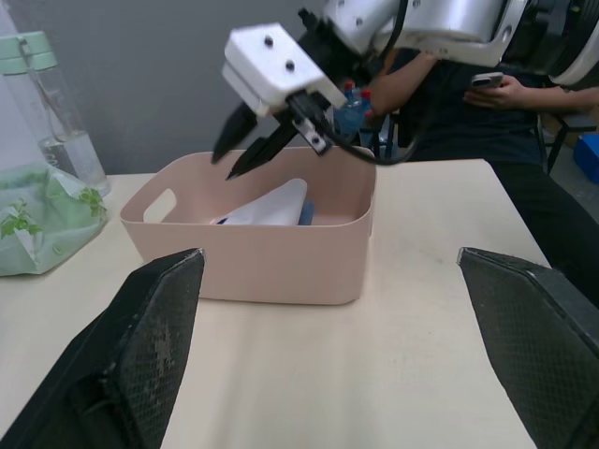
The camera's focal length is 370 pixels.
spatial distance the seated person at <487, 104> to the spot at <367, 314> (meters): 0.907
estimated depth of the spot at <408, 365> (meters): 0.279
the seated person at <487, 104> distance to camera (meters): 0.998
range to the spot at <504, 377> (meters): 0.081
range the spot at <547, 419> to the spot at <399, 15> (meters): 0.251
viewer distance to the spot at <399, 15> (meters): 0.246
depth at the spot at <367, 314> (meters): 0.325
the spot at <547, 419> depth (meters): 0.067
